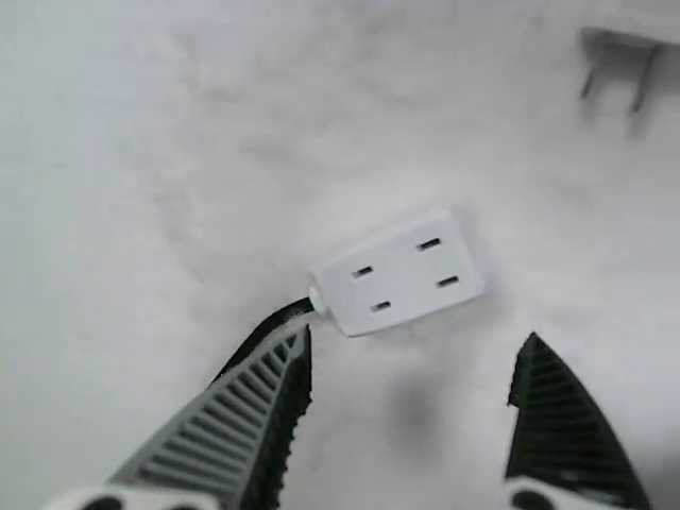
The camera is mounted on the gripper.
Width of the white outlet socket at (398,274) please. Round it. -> 3 centimeters
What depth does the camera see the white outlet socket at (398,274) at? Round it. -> It's roughly 14 centimeters from the lens.
